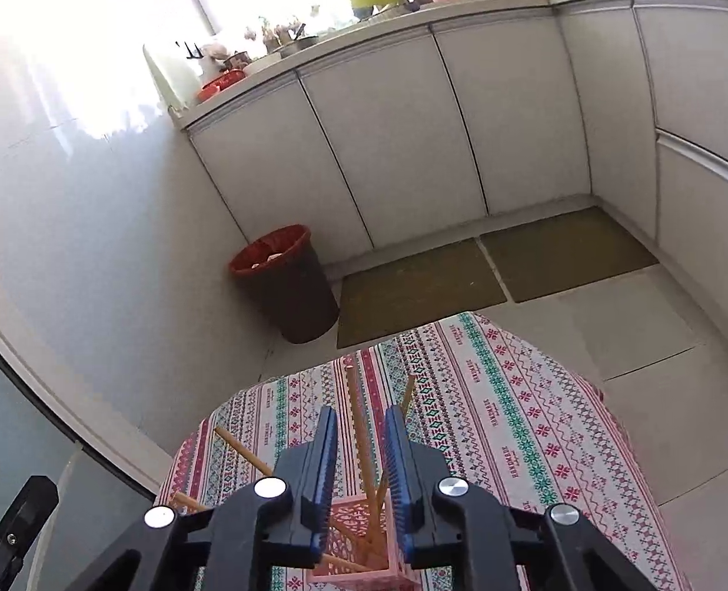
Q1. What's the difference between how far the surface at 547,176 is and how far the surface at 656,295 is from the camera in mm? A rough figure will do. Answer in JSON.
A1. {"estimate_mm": 333}

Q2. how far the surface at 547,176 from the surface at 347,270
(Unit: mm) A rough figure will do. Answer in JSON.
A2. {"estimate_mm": 779}

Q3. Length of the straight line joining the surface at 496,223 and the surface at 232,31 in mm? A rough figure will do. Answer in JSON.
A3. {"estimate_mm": 1413}

